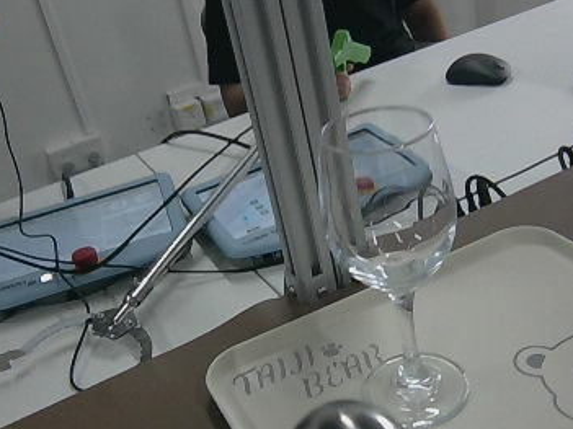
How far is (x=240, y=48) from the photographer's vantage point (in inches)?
20.63

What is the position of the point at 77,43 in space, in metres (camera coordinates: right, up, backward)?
(-0.663, 0.543, -2.454)

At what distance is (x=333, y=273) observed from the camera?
2.015 ft

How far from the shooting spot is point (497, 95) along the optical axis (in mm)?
1193

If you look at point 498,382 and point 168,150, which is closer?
point 498,382

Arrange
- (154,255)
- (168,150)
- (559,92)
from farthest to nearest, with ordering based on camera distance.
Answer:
1. (168,150)
2. (559,92)
3. (154,255)

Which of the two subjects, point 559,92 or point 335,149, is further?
point 559,92

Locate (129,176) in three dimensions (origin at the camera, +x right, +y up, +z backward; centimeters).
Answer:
(-24.4, 5.8, -119.2)

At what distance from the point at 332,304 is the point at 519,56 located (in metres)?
0.890

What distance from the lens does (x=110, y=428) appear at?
1.755 ft

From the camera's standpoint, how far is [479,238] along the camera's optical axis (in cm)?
65.6

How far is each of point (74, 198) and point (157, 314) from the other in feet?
1.088

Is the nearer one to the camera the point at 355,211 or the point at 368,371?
the point at 355,211

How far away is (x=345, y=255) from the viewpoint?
0.424 m

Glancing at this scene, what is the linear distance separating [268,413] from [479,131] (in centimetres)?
69.3

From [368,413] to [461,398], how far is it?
15.33 inches

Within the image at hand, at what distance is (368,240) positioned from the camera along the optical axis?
0.415 m

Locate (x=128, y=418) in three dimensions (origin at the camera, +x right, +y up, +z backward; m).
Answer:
(-0.113, -0.146, -0.540)

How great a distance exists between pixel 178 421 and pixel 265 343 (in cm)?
8.8

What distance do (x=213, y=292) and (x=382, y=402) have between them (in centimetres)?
38.5

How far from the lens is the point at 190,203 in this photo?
1012mm

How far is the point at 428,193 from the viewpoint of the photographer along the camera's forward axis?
0.412 m

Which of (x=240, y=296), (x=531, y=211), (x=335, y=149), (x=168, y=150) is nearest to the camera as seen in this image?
(x=335, y=149)
